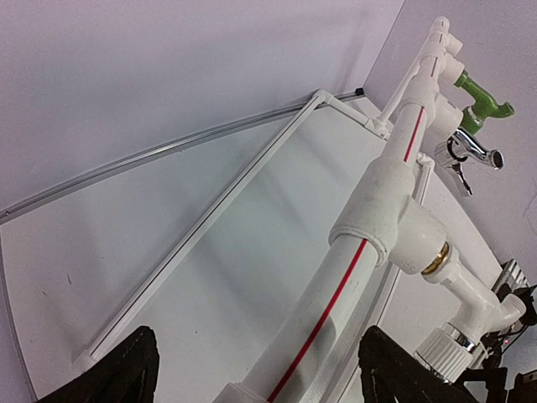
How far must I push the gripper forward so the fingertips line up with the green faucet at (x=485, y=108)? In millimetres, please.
264 millimetres
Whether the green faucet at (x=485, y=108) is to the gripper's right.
yep
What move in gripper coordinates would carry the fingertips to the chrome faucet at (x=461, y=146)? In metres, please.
right by 0.200 metres, up by 0.031 metres, forward by 0.173 metres
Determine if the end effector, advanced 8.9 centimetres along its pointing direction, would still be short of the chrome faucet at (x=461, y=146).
yep
